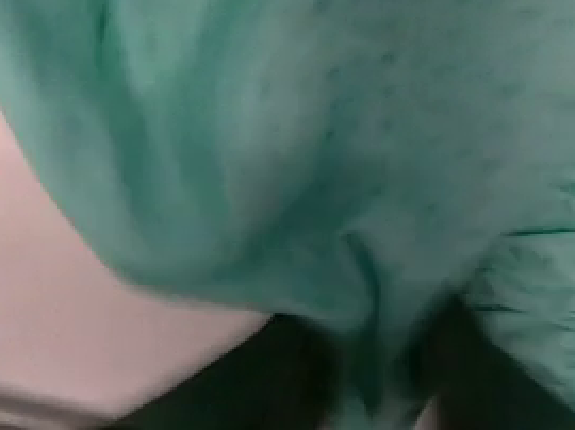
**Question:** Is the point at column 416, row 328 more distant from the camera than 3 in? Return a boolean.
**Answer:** true

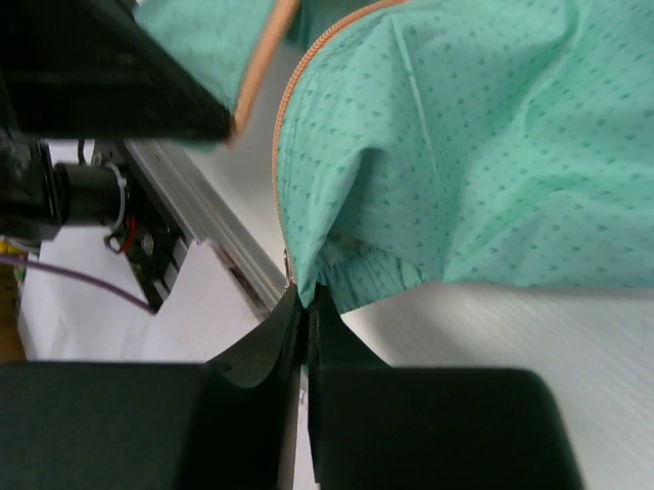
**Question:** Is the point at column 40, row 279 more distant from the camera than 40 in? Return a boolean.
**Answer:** false

